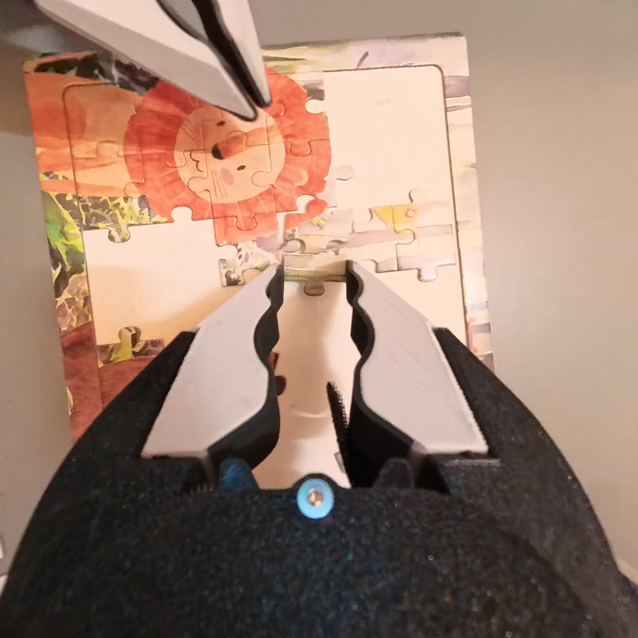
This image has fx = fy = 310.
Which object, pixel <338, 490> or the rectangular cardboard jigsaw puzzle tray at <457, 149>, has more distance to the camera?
the rectangular cardboard jigsaw puzzle tray at <457, 149>
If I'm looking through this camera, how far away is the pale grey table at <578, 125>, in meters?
0.161m
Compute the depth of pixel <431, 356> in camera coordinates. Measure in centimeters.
8.5cm
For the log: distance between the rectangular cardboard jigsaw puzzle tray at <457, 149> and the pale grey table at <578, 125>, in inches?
2.7in
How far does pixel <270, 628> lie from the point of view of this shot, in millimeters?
42mm
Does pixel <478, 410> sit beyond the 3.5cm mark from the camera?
yes
